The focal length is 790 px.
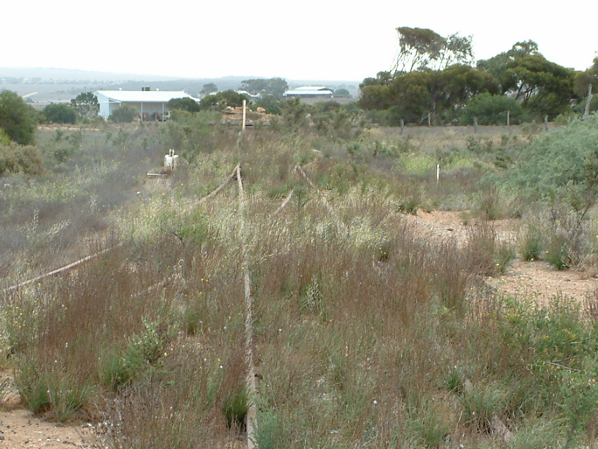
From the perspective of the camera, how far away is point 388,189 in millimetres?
20004

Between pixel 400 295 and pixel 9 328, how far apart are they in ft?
12.7

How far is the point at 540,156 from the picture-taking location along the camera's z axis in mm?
22085

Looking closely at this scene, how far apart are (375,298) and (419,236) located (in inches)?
214

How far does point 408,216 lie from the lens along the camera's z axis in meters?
18.1

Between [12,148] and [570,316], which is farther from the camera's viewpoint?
[12,148]

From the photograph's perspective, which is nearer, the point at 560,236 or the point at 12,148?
the point at 560,236

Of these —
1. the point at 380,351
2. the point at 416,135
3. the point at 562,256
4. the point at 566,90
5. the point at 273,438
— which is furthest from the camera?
the point at 566,90

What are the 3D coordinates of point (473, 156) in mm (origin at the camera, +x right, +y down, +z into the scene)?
(7376, -2872, 33951)

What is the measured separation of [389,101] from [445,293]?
60.3 metres

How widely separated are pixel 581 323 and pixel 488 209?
1136cm

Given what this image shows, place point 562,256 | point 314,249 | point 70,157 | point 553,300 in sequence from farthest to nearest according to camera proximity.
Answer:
point 70,157 > point 562,256 > point 314,249 > point 553,300

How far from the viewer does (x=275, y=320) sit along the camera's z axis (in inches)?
302

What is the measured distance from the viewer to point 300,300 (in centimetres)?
894

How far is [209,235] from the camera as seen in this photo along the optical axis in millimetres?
11504

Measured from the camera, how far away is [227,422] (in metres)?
5.66

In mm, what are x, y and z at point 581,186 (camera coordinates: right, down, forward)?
(6020, -801, 17183)

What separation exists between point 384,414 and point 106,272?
4495mm

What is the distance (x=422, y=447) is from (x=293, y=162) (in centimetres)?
2157

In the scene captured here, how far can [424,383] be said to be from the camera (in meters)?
6.06

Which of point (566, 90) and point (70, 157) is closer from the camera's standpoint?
point (70, 157)

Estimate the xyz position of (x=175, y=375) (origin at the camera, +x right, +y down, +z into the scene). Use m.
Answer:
(-0.94, 1.16, 5.91)

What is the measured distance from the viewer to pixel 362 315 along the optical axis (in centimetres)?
768
